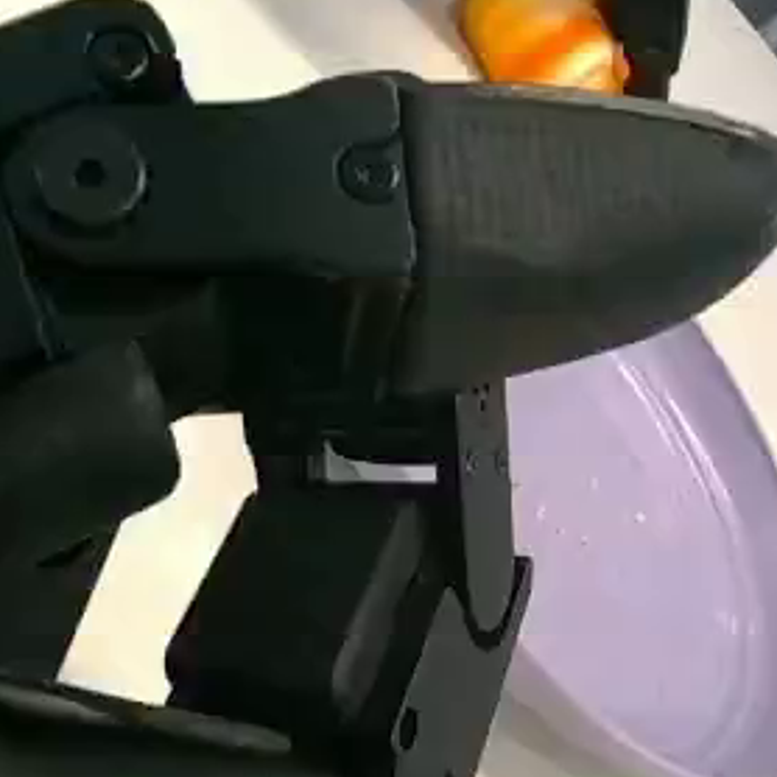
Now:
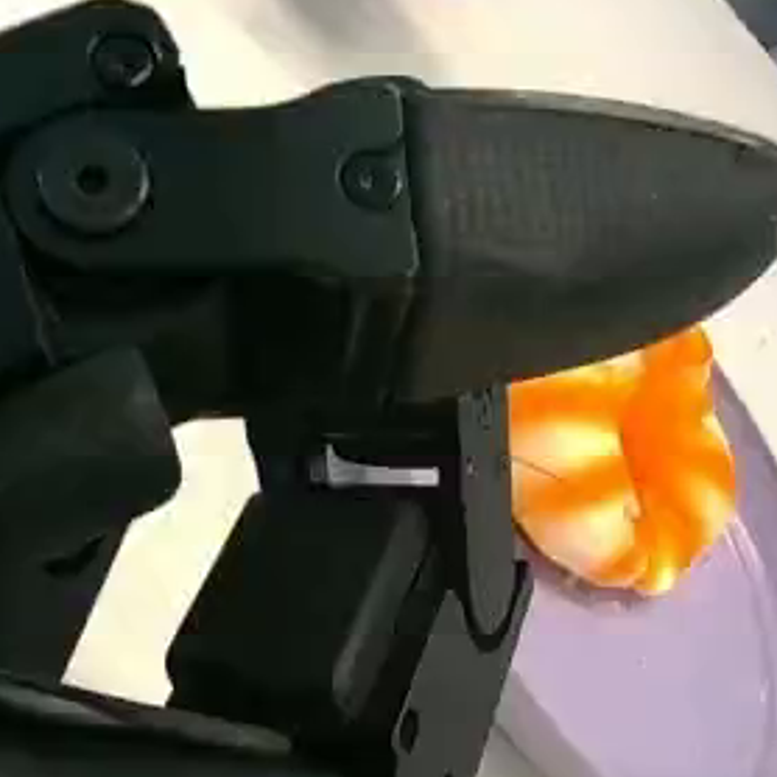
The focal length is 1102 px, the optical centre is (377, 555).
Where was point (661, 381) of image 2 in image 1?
hidden
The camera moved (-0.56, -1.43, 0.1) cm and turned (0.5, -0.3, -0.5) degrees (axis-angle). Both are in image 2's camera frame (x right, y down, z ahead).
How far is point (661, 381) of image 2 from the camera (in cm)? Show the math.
In image 1: hidden, so can't triangulate
Depth by eye ~ 29.1 cm
